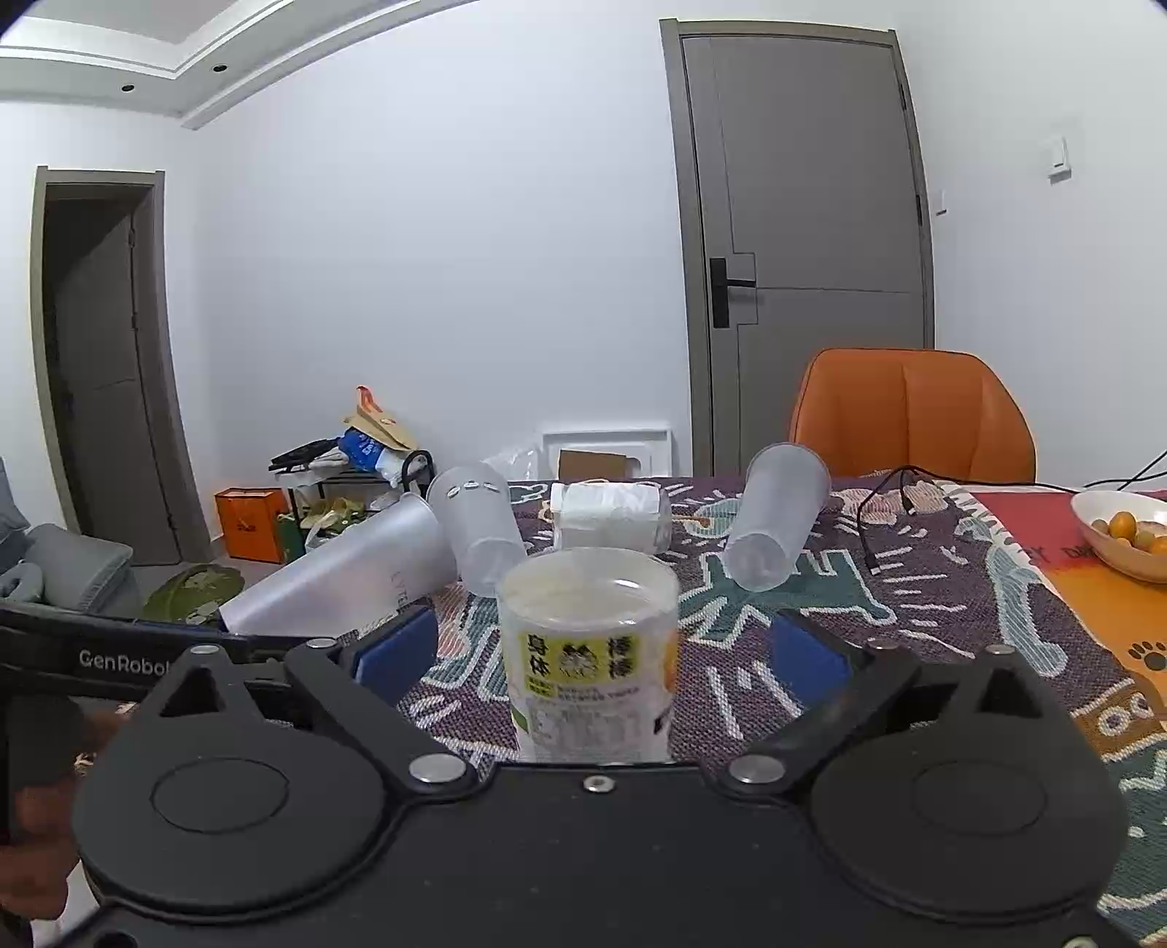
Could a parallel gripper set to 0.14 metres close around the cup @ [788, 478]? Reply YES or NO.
YES
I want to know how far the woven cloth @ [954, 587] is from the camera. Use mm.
About 362 millimetres
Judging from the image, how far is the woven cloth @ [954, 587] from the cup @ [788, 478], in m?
About 0.175 metres
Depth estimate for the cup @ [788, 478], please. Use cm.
About 45.9 centimetres
